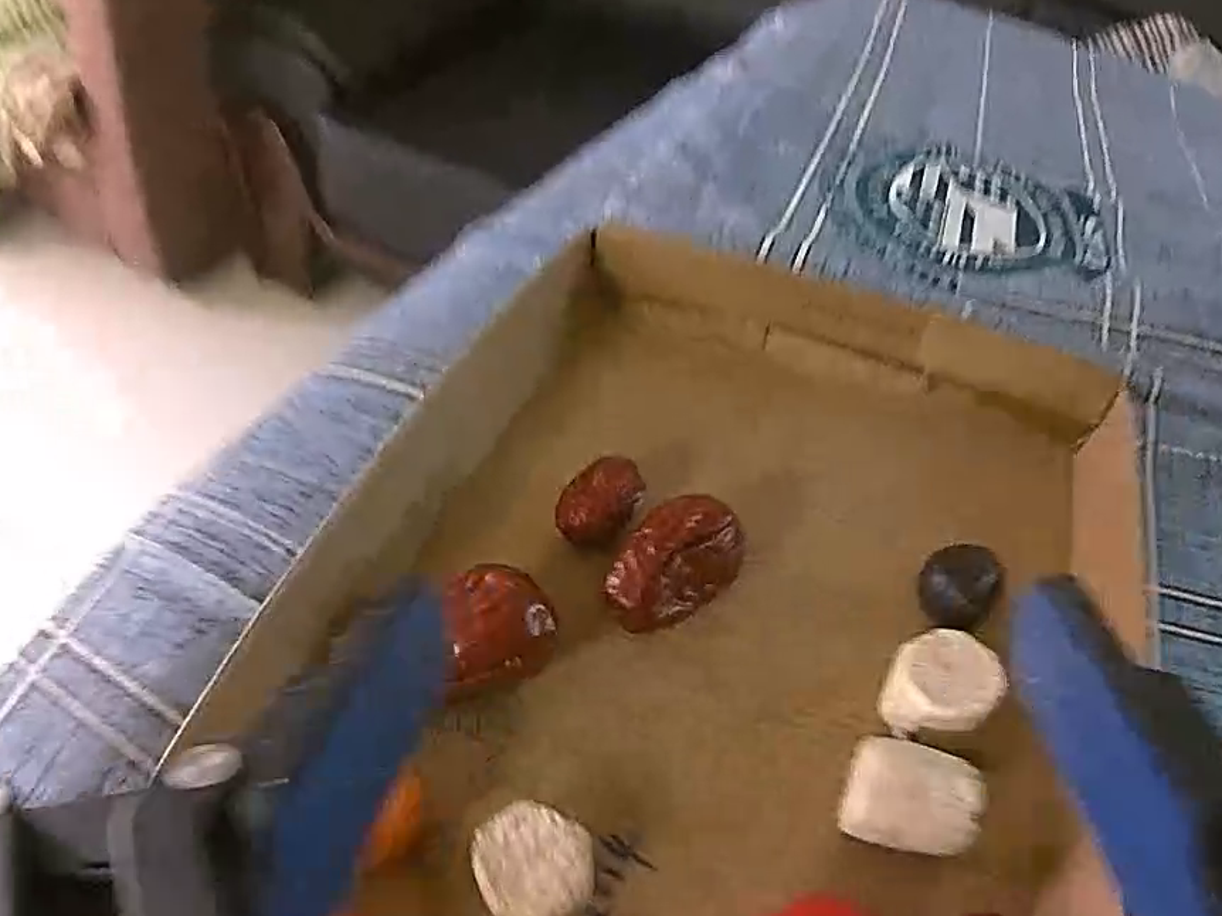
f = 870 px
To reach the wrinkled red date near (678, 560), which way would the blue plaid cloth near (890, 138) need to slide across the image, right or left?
left
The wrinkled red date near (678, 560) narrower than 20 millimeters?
no
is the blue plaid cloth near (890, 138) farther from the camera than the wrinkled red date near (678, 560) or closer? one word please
farther
